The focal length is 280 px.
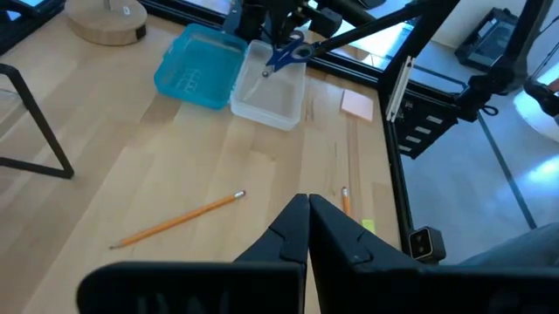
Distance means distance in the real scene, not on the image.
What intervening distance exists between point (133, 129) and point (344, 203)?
1.207 feet

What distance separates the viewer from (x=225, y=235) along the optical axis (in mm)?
394

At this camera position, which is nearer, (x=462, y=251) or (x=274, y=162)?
(x=274, y=162)

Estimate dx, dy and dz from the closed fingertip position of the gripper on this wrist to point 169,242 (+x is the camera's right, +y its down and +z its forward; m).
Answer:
(-0.157, 0.089, 0.259)

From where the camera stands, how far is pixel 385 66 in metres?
0.74

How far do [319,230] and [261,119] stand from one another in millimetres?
461

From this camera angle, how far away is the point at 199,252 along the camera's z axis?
0.37 metres

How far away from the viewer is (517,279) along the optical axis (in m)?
0.04

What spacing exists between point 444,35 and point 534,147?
1.68 metres

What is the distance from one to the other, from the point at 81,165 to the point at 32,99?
0.474ft

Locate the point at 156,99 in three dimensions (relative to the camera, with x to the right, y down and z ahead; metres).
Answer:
(-0.222, -0.106, 0.500)

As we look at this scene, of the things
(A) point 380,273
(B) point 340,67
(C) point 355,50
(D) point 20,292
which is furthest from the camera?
(C) point 355,50

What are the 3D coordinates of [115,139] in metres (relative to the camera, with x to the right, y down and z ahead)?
(-0.255, -0.032, 0.431)

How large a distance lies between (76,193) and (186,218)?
145mm

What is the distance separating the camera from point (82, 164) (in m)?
0.39

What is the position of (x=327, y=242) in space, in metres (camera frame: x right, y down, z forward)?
(0.012, 0.022, 0.074)

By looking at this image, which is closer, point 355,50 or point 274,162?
point 274,162

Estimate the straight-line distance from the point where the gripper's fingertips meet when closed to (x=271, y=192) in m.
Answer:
0.35

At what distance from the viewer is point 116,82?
495 mm

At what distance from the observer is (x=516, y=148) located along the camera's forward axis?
2.38 meters

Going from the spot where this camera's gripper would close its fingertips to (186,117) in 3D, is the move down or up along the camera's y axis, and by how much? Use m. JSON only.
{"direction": "up", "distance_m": 0.093}

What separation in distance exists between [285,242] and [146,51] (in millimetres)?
613

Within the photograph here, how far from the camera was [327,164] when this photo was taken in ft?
1.74

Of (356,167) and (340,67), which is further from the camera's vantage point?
(340,67)

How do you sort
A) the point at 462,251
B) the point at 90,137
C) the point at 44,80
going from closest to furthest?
the point at 90,137, the point at 44,80, the point at 462,251

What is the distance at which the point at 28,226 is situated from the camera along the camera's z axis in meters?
0.33

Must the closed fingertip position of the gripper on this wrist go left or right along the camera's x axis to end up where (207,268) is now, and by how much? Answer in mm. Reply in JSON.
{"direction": "left", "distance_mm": 19}
